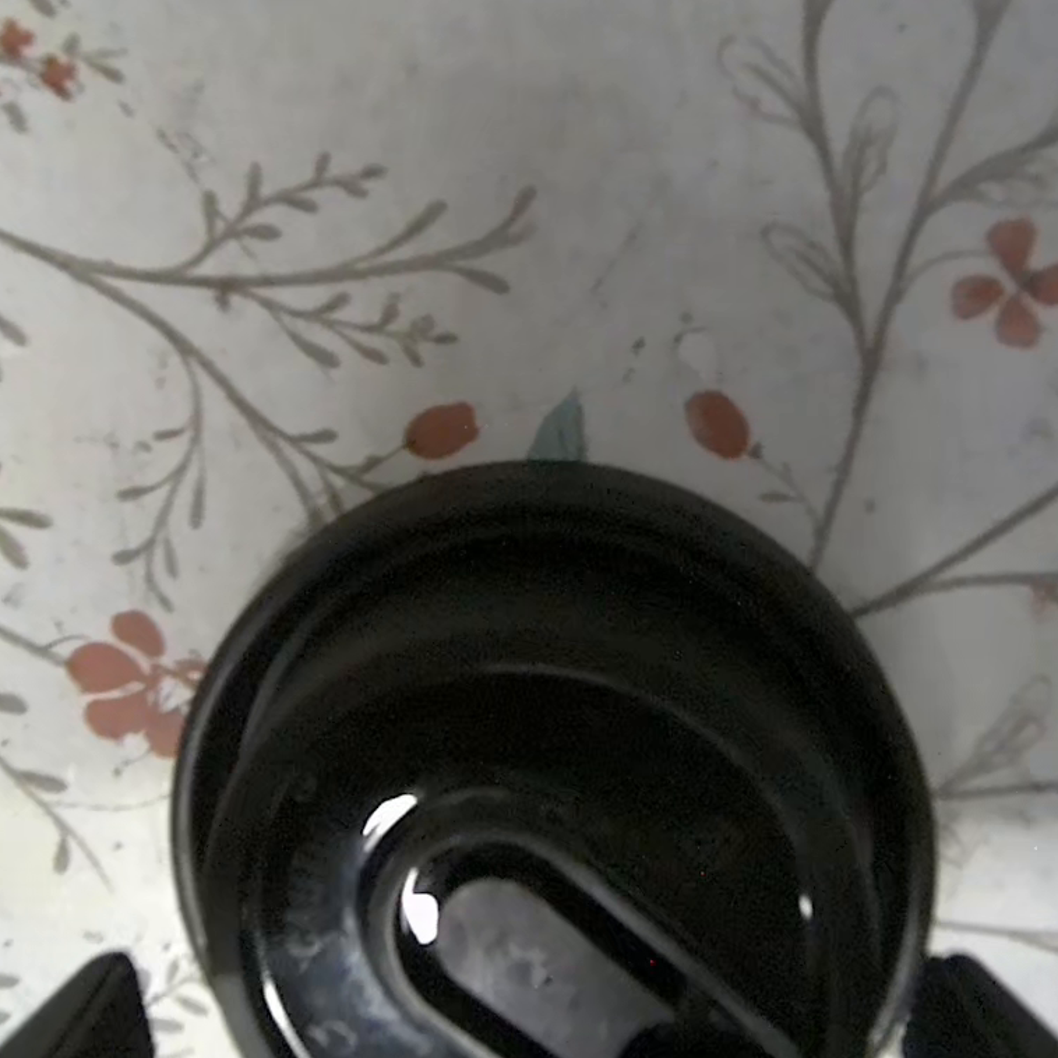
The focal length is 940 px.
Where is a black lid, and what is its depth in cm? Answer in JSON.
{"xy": [550, 793], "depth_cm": 9.5}
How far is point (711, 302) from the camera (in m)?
0.103
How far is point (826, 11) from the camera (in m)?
0.096
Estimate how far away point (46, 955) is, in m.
0.130
